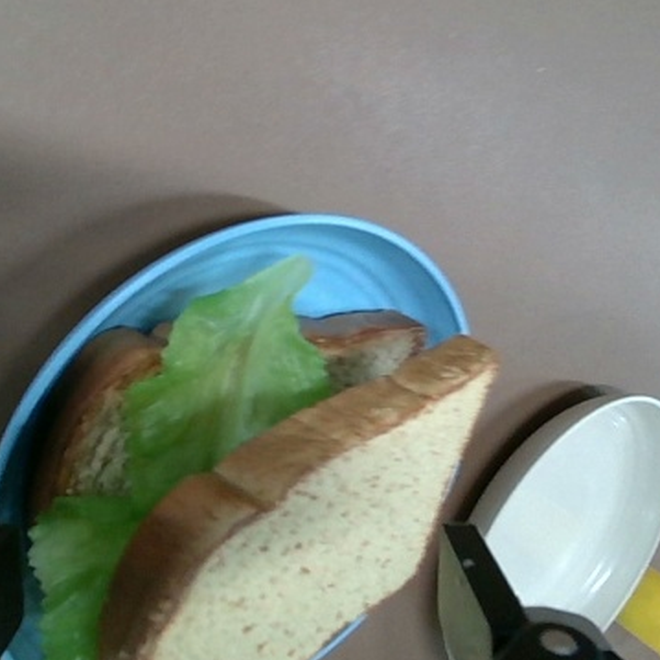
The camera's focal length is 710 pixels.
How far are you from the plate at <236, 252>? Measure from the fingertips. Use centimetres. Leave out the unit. 9.7
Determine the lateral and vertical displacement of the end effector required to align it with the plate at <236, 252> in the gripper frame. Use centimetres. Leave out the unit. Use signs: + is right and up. [-0.3, 6.1]
